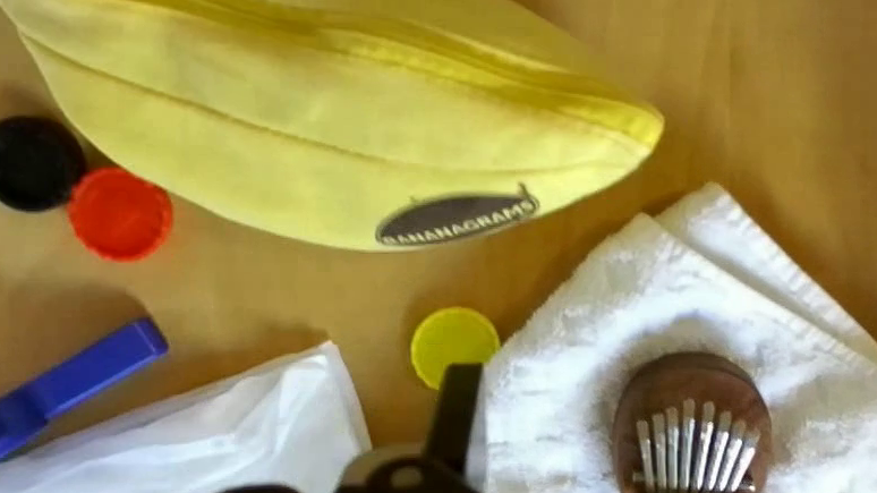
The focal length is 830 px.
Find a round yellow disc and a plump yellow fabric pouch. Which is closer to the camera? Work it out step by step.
Round yellow disc: pixel (452, 347), depth ≈ 29.6 cm
Plump yellow fabric pouch: pixel (325, 87), depth ≈ 23.4 cm
Depths: 23.4 < 29.6
Closer to the camera: plump yellow fabric pouch
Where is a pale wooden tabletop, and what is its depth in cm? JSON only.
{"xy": [777, 22], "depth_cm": 28.2}
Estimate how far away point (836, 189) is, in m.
0.294
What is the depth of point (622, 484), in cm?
28.0
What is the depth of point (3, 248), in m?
0.287
